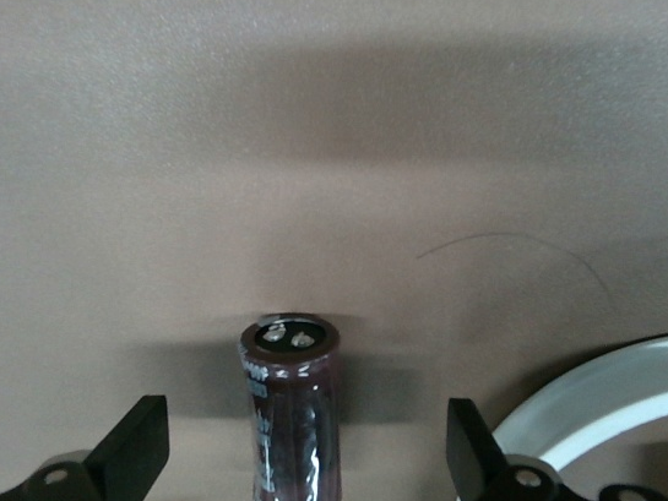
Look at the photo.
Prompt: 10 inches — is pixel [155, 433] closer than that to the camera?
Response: Yes.

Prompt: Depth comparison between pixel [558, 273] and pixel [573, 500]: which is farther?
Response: Pixel [558, 273].

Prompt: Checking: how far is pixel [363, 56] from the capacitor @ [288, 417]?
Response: 4.0 inches.

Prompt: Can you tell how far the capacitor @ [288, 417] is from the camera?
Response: 5.3 inches.

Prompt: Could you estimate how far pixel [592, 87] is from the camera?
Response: 5.1 inches.

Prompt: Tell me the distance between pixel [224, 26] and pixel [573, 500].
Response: 5.7 inches.

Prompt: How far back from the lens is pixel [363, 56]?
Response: 5.1 inches.

